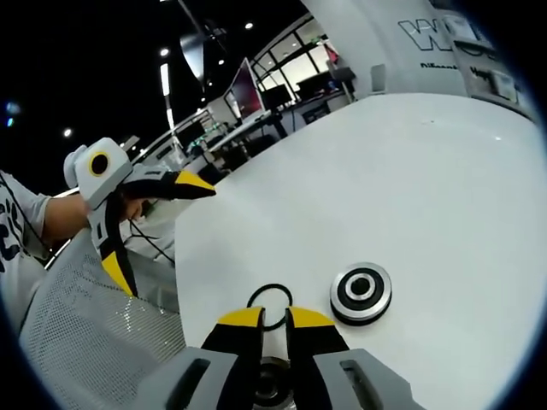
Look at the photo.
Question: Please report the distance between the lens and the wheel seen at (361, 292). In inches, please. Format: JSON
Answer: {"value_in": 3.8}

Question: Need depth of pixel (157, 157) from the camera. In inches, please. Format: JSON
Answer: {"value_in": 148.5}

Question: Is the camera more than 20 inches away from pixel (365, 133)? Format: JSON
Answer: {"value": false}

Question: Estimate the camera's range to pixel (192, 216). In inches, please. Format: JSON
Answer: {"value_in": 16.5}

